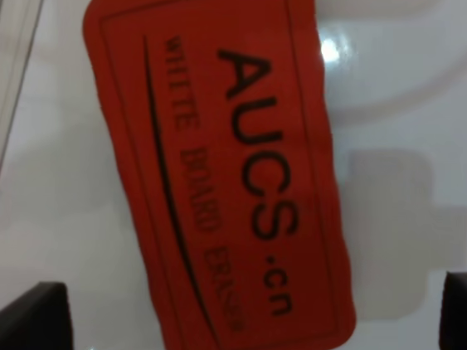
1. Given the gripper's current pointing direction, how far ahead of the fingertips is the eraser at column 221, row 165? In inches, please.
0.7 in
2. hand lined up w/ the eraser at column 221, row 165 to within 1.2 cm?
No
